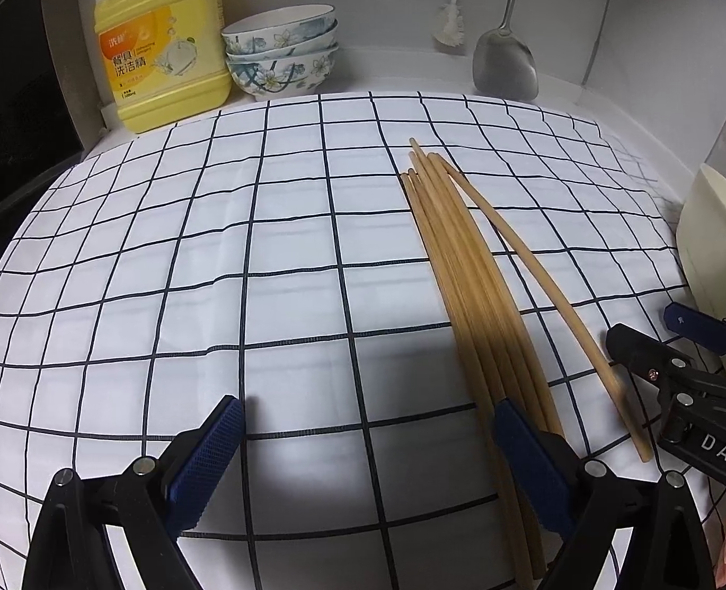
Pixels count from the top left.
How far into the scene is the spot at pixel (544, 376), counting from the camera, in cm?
12.7
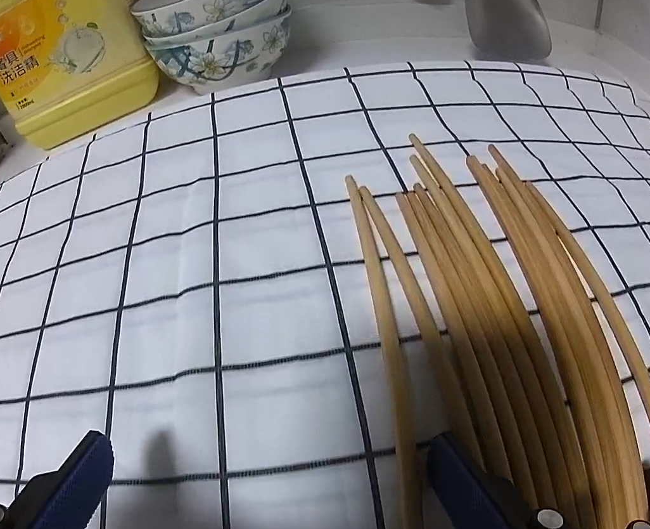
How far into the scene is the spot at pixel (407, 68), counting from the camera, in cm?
25.2
